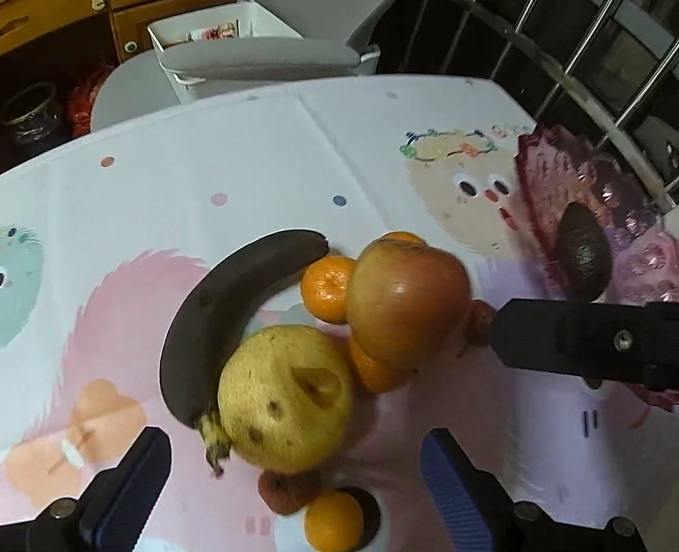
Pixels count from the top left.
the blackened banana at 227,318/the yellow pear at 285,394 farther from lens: blackened banana
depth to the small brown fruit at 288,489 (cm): 16.2
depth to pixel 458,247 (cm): 29.1
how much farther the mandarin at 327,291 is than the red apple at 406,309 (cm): 5.1
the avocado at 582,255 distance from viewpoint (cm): 25.5
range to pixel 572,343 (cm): 8.0
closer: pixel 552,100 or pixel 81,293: pixel 81,293
